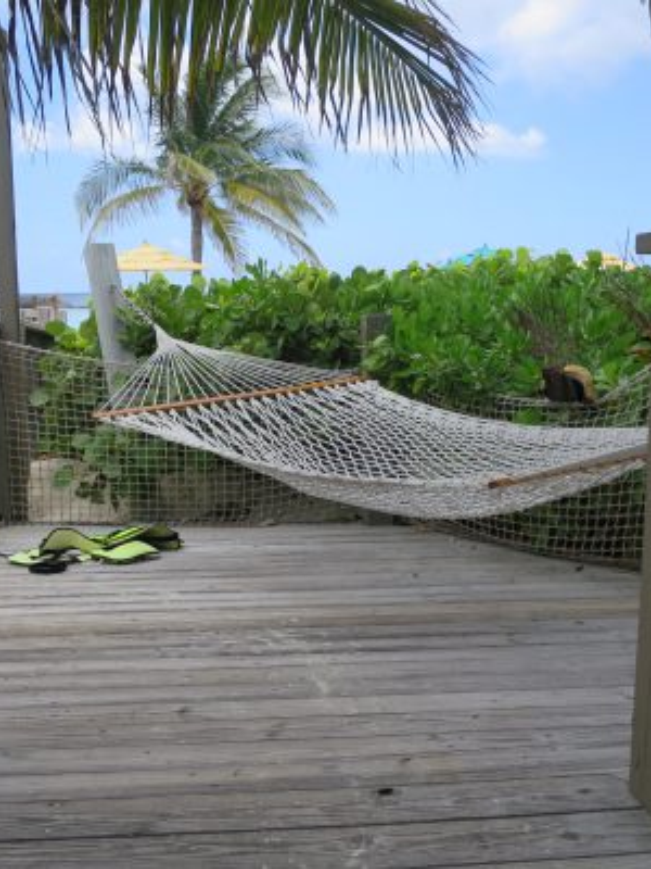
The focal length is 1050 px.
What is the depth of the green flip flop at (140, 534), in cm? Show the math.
Opposite edges: (97, 538), (182, 538)
Physical span ≈ 27.2 cm
Apparent span = 182 - 97 = 85 px
Distance = focal length × physical span / apparent span = 1050 × 27.2 / 85 = 336.0 cm
